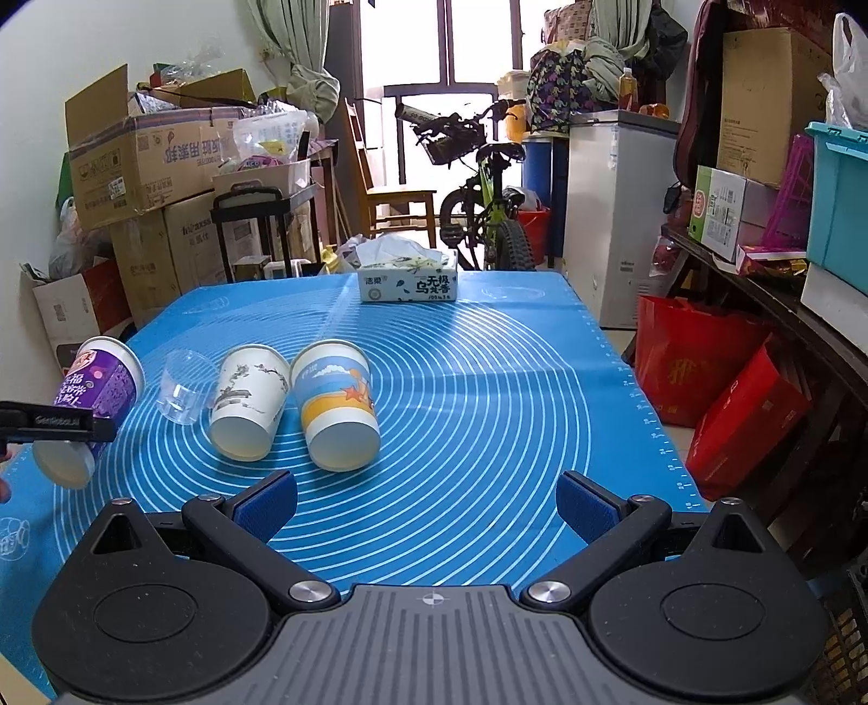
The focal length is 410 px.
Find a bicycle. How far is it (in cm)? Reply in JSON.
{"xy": [489, 209], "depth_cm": 106.0}
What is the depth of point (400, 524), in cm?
24.3
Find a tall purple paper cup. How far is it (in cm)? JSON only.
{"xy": [103, 380], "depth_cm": 23.9}
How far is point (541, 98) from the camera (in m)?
1.554
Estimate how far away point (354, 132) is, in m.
1.627
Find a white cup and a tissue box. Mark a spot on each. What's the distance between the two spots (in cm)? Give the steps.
White cup: pixel (254, 373), depth ≈ 29.2 cm
Tissue box: pixel (381, 282), depth ≈ 52.2 cm
Offset across the image ≈ 14.2 cm
Depth offset = 52.2 − 29.2 = 23.0 cm
Distance = √(offset across the image² + depth offset²) = √(14.2² + 23.0²) = 27.0 cm
